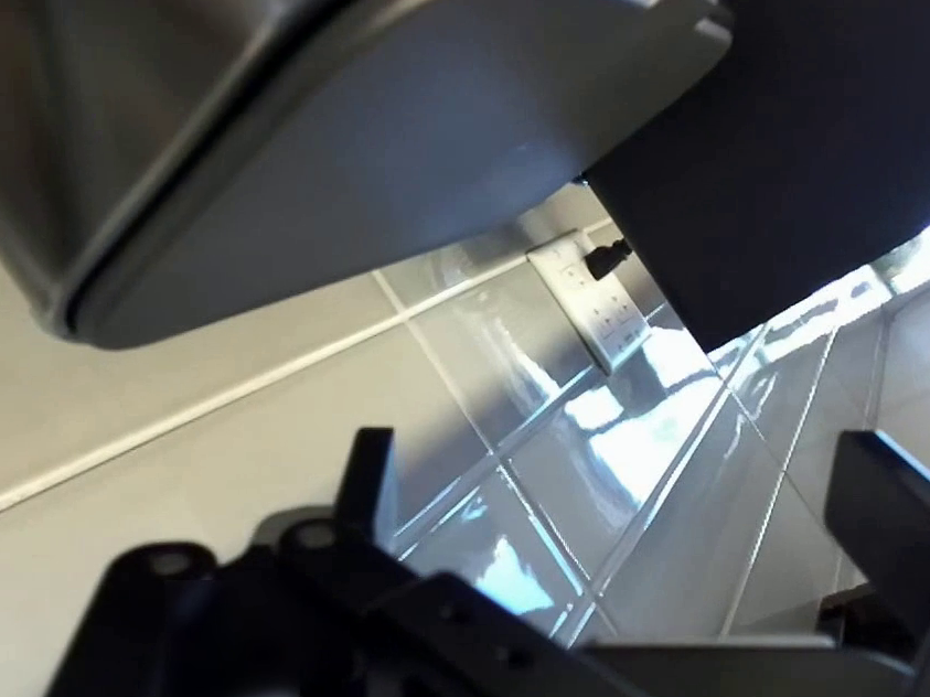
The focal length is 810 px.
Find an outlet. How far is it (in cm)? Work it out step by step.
Pixel: (610, 323)
Endpoints: (554, 240), (630, 354)
Size in the image = sqrt((630 - 554)^2 + (354 - 240)^2) = 137 px
True size ≈ 12.4 cm
Distance = focal length * true size / size in the image = 810 * 12.4 / 137 = 73.3 cm
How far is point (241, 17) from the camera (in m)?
0.11
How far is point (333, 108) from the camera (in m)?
0.12
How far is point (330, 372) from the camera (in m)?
0.44
